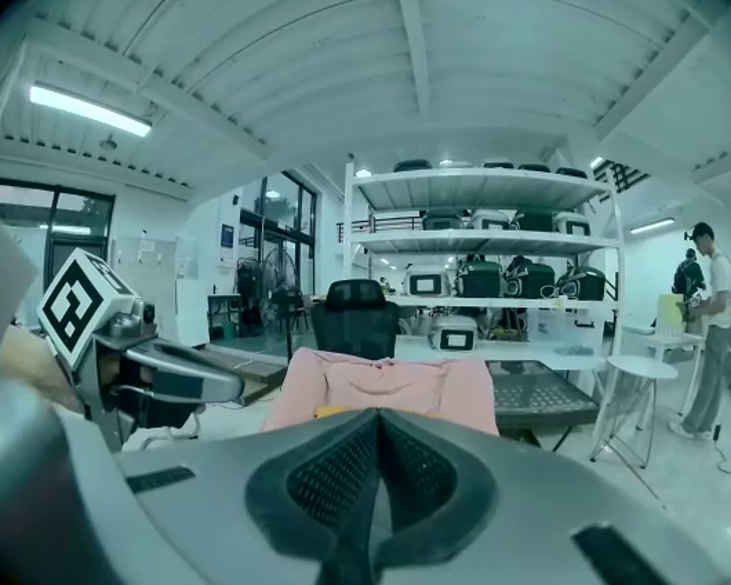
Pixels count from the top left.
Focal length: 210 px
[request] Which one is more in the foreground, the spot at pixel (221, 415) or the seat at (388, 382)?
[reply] the seat at (388, 382)
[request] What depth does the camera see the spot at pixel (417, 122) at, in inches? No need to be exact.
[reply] 69 in
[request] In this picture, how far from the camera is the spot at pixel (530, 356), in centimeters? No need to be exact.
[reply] 116 cm
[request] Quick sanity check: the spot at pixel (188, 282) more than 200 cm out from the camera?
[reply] yep
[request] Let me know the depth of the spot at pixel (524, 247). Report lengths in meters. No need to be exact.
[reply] 1.36 m
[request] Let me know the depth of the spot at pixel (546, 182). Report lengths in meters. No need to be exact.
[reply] 1.07 m
